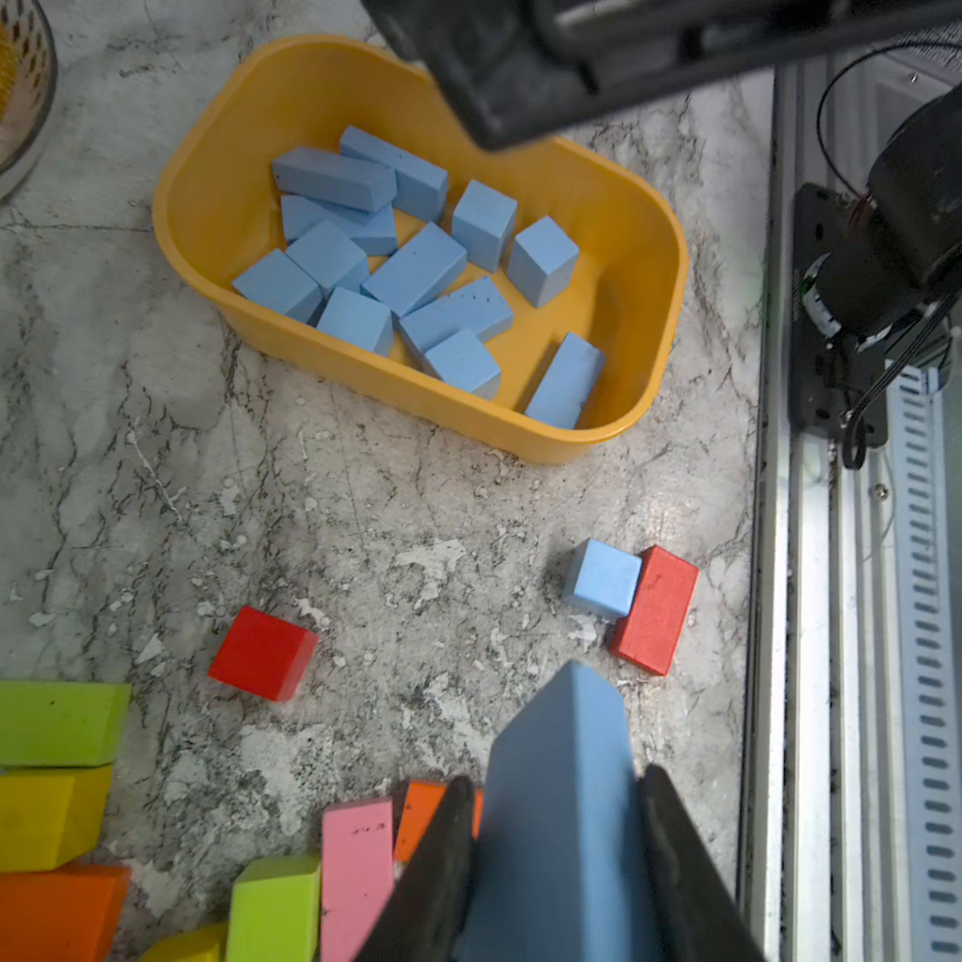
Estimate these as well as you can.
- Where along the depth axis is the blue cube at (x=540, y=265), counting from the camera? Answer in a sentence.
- It's roughly 29.9 centimetres from the lens.
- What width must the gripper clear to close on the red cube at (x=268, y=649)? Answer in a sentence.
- It's about 3.3 centimetres across.
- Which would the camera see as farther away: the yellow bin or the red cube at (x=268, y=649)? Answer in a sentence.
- My answer is the yellow bin.
